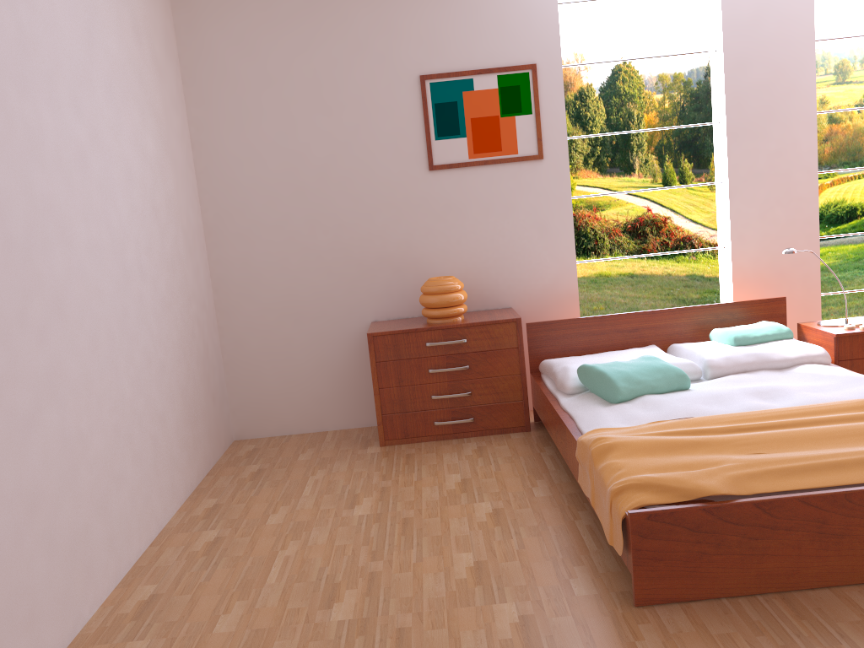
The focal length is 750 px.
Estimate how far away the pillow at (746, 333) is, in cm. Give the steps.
Endpoints: (710, 339), (789, 328)
Real size: about 41.1 cm
Size in the image = sqrt((789 - 710)^2 + (339 - 328)^2) = 80 px
Depth = focal length * real size / size in the image = 750 * 41.1 / 80 = 385.3 cm
